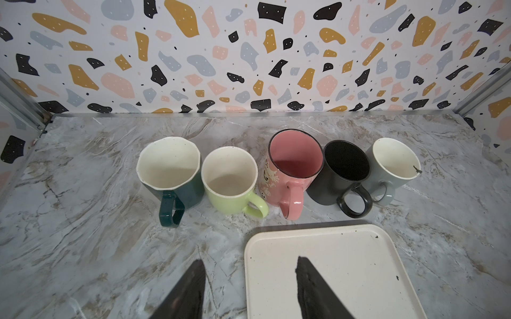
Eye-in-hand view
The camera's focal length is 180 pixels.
Could you estimate how far the pink mug is from the gripper's fingertips in each direction? Please give signed x, y, z in inches, where the axes are x right, y down, z forward.
(3.1, -2.4, 9.5)
How far is the handle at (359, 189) from the fingertips along the camera's axes (x right, y down, z forward)? Express x, y, z in inches as the signed offset from the fingertips to it.
(7.0, -0.6, 7.9)
